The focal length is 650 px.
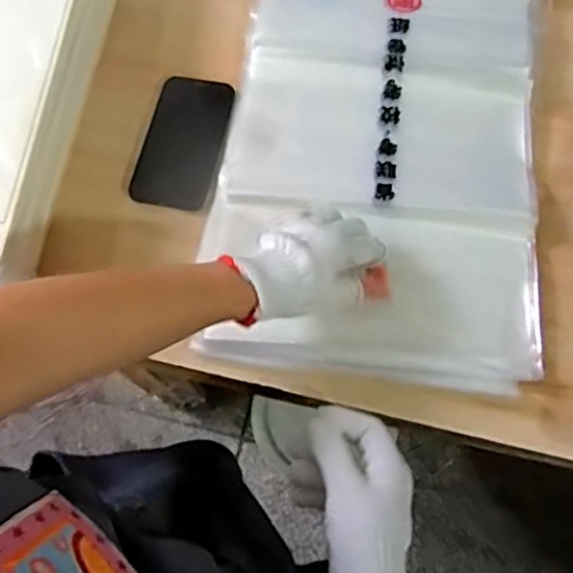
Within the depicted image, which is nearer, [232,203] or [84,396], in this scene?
[232,203]

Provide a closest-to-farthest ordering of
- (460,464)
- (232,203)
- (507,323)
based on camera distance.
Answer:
(507,323), (232,203), (460,464)

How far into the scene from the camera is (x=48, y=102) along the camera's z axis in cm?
61.6

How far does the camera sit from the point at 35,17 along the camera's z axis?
622 millimetres

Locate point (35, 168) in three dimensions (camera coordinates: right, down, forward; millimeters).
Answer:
(-232, -110, 595)

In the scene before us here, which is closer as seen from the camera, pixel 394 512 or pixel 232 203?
pixel 394 512

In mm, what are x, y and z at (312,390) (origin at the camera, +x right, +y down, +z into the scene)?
(23, 89, 576)

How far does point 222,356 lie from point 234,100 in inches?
10.76

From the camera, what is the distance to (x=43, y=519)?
0.998 ft

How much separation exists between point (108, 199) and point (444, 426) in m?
0.383

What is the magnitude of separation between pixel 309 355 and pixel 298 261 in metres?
0.100

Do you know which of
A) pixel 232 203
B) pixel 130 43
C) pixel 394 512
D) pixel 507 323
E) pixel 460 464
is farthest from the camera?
pixel 460 464

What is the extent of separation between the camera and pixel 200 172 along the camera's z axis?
2.114ft

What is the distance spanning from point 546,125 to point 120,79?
17.88 inches

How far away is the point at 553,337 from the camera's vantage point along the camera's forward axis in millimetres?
582

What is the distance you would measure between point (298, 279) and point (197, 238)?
0.163 metres

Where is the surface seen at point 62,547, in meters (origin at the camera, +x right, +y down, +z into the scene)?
(-0.098, 0.113, 0.298)

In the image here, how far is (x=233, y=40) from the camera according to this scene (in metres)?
0.699

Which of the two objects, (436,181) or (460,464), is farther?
(460,464)

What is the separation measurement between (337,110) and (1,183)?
328mm

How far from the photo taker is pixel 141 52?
0.708 metres

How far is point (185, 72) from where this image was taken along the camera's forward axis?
0.694m

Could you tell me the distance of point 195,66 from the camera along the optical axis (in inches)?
27.36
